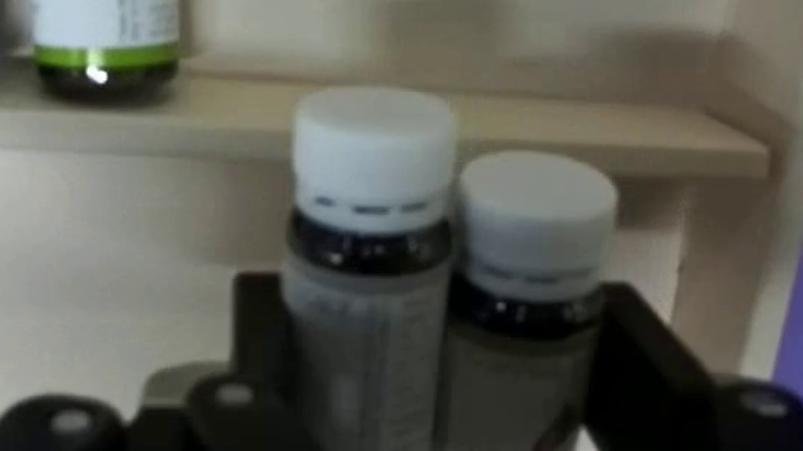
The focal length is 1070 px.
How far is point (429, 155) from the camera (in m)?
0.142
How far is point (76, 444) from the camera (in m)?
0.113
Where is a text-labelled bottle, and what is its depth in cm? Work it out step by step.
Position in the image: (533, 196)
Opposite edges: (443, 358), (589, 371)
Size in pixels = sqrt((589 - 443)^2 + (371 - 358)^2) = 147 px
Actual size: about 2.1 cm
Depth = focal length * actual size / size in pixels = 1070 * 2.1 / 147 = 15.3 cm
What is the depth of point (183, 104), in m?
0.180
